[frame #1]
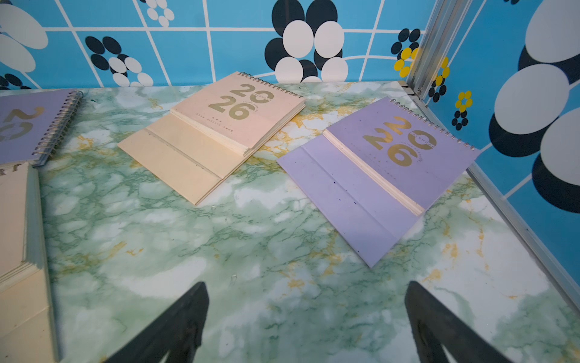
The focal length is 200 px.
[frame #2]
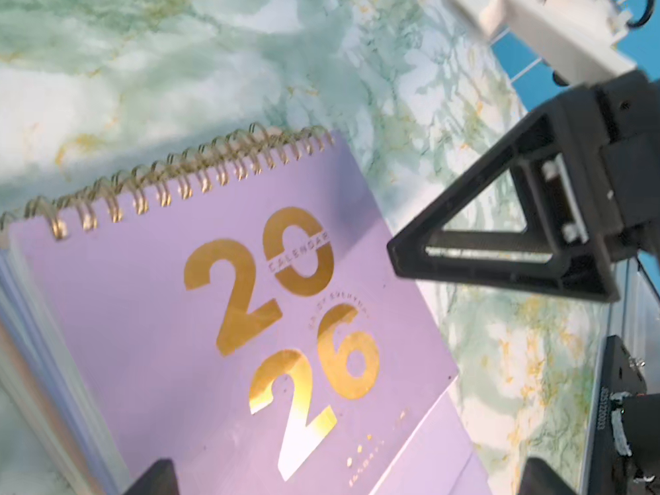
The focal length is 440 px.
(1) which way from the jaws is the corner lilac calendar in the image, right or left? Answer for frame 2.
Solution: left
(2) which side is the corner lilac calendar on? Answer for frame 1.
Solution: right
